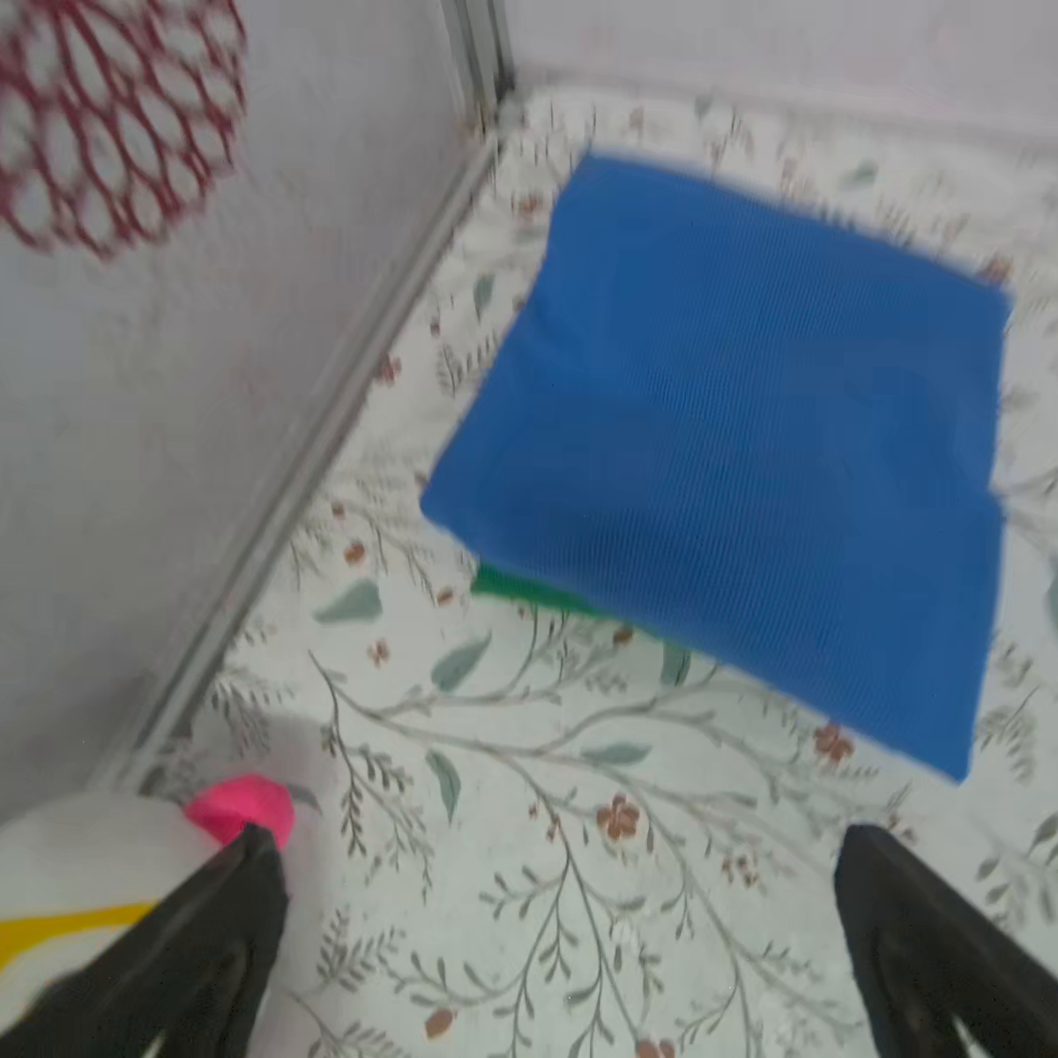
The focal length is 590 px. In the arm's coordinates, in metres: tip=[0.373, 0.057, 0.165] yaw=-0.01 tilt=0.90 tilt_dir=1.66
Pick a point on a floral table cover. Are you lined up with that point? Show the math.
Floral table cover: at (574, 809)
Where the gripper would land if lowered vertically: (612, 835)
Gap right in the image ~ -0.015 m
Gap up in the image ~ 0.009 m
Image right, in the arm's axes = (cos(yaw), sin(yaw)) = (cos(-0.01), sin(-0.01)) = (1.000, -0.010)
Image up, in the arm's axes = (-sin(yaw), cos(yaw)) = (0.010, 1.000)
Move = gap right * image right + gap up * image up = -0.015 * (1.000, -0.010) + 0.009 * (0.010, 1.000) = (-0.015, 0.009) m
Target = tip + move = (0.373, 0.057) + (-0.015, 0.009) = (0.358, 0.066) m
Length of the move = sqrt((-0.015)**2 + 0.009**2) = 0.017 m
Lined up (within 0.02 m)? 0.017 < 0.02, so yes
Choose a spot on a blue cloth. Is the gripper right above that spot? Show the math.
Blue cloth: at (720, 453)
Where the gripper would land if lowered vertically: (612, 835)
Gap right in the image ~ 0.048 m
Gap up in the image ~ 0.116 m
Image right, in the arm's axes = (cos(yaw), sin(yaw)) = (cos(-0.01), sin(-0.01)) = (1.000, -0.010)
Image up, in the arm's axes = (-sin(yaw), cos(yaw)) = (0.010, 1.000)
Move = gap right * image right + gap up * image up = 0.048 * (1.000, -0.010) + 0.116 * (0.010, 1.000) = (0.049, 0.116) m
Target = tip + move = (0.373, 0.057) + (0.049, 0.116) = (0.422, 0.173) m
Length of the move = sqrt(0.049**2 + 0.116**2) = 0.126 m
Lined up (within 0.02 m)? 0.126 >= 0.02, so no
